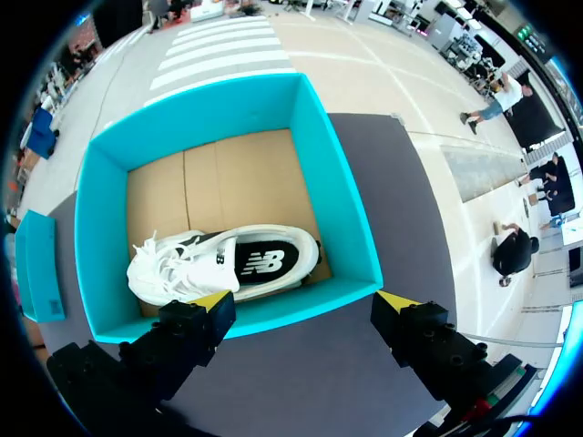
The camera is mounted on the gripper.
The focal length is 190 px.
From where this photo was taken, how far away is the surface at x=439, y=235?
14.9 in
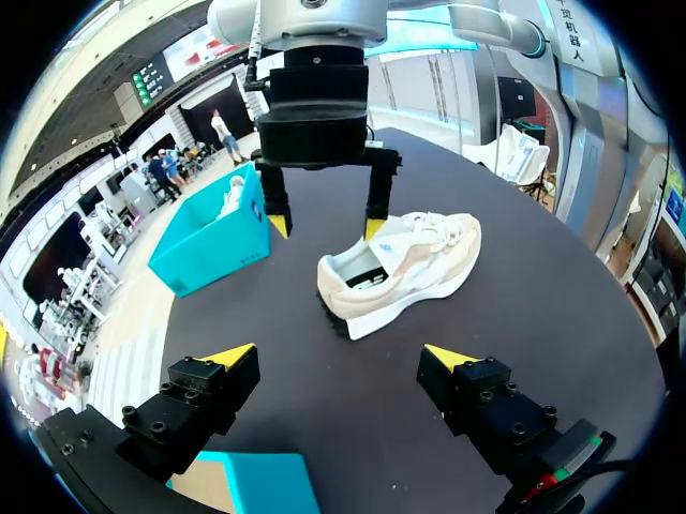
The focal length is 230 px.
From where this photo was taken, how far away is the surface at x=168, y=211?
173.6 in
